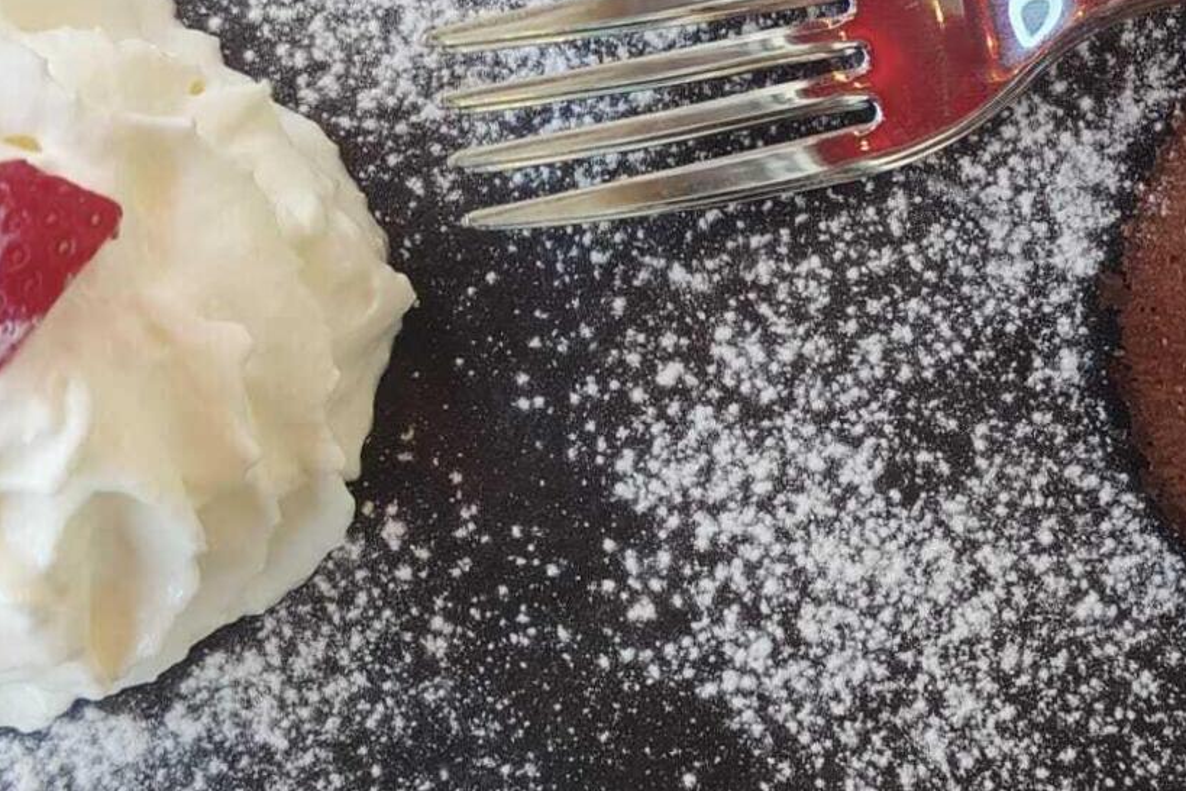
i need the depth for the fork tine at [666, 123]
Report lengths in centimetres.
Somewhere near 21 centimetres.
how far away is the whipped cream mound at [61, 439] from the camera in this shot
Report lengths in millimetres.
Maybe 176 millimetres.
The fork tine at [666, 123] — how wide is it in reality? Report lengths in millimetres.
About 4 millimetres, judging by the image.
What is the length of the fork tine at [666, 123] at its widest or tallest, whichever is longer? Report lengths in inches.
Looks like 2 inches.
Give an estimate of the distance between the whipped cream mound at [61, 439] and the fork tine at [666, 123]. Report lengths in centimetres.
My estimate is 7 centimetres.
